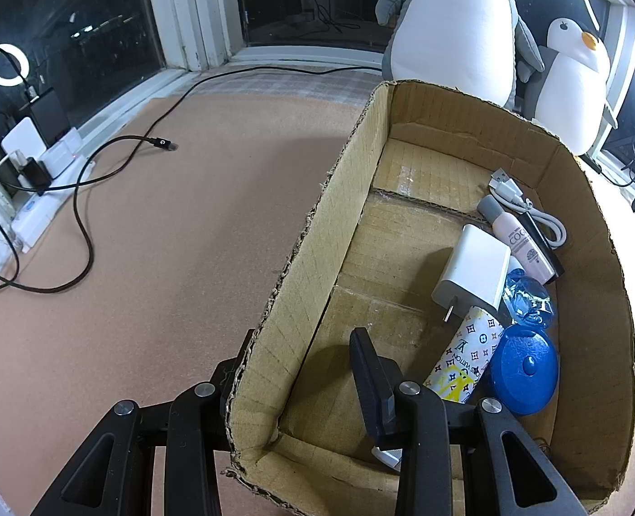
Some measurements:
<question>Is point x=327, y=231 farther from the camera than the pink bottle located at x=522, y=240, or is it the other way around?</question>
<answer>the pink bottle located at x=522, y=240</answer>
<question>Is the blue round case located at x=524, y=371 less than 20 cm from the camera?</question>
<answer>yes</answer>
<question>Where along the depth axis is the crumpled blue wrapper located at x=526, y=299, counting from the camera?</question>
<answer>11.4 cm</answer>
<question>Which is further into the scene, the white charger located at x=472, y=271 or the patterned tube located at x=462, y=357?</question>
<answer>the white charger</answer>
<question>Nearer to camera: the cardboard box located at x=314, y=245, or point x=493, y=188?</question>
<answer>the cardboard box located at x=314, y=245</answer>
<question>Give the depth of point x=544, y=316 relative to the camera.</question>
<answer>10.9 cm</answer>
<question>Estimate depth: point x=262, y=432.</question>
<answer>8.4 cm</answer>
